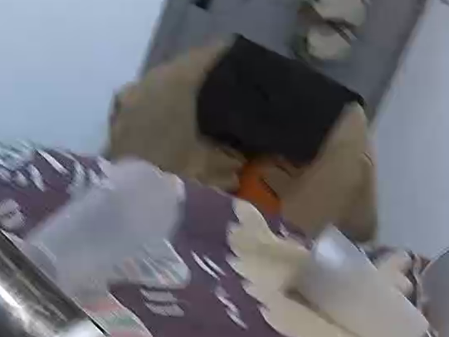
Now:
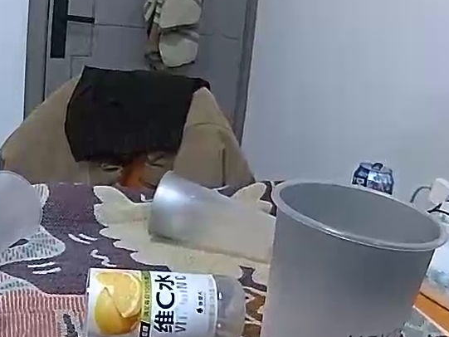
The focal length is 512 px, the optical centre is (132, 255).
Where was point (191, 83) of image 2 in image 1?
[341, 92]
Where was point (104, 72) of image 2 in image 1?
[255, 48]
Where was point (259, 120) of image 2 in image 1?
[382, 143]
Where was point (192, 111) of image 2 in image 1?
[340, 127]
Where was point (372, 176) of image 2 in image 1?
out of view
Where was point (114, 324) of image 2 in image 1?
out of view
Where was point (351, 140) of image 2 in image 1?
out of view
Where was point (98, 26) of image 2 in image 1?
out of view
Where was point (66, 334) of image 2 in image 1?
out of view
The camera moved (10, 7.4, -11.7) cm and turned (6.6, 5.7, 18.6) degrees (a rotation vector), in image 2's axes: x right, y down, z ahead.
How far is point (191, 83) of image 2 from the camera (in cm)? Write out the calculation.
Match in image 1: (341, 92)
Lens distortion: too large to triangulate
Estimated depth: about 114.9 cm
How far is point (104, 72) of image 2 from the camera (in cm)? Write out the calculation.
Match in image 1: (255, 48)
Lens distortion: too large to triangulate
Estimated depth: about 121.5 cm
